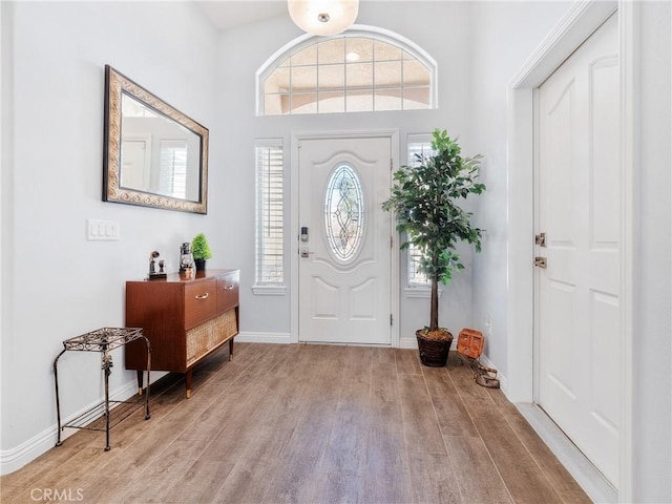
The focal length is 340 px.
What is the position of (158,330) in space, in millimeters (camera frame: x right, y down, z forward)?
(-1155, 508, 2180)

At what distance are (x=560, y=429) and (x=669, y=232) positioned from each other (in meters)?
1.39

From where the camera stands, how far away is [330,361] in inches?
116

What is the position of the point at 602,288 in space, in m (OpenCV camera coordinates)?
(1.20, 0.16, 1.51)

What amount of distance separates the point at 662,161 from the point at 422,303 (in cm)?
242

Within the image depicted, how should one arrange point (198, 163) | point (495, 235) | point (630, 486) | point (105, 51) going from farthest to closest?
point (198, 163), point (495, 235), point (105, 51), point (630, 486)

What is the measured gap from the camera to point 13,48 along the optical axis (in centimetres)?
153

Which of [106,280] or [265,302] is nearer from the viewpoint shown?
[106,280]

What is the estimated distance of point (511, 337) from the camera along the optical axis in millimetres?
2199

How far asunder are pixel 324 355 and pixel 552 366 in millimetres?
1799

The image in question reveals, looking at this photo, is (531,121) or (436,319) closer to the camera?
(531,121)

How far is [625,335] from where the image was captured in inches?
44.4

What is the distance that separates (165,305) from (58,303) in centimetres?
55

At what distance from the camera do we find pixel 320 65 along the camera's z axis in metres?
3.53

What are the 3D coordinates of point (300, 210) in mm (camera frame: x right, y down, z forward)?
(-358, -422, 3418)

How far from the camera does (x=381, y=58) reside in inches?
136

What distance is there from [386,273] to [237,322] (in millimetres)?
1478

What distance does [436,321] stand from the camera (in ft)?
9.64

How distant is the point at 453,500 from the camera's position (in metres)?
1.36

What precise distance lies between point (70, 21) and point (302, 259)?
236cm

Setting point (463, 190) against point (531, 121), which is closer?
point (531, 121)

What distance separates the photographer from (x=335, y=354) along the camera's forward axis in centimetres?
313

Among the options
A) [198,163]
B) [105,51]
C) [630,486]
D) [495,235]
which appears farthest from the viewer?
[198,163]
